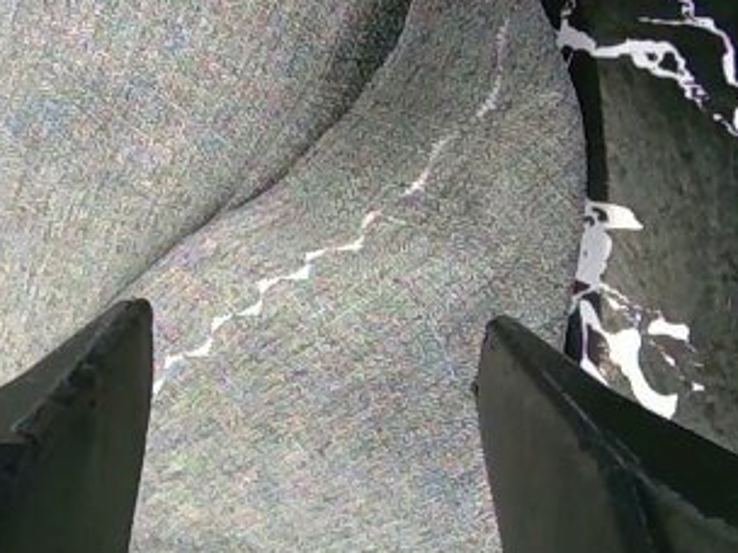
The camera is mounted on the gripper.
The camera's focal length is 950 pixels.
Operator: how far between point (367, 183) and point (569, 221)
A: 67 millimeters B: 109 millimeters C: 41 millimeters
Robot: C
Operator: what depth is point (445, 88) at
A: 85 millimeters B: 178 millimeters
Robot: B
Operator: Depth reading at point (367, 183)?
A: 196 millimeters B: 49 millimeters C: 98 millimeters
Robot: A
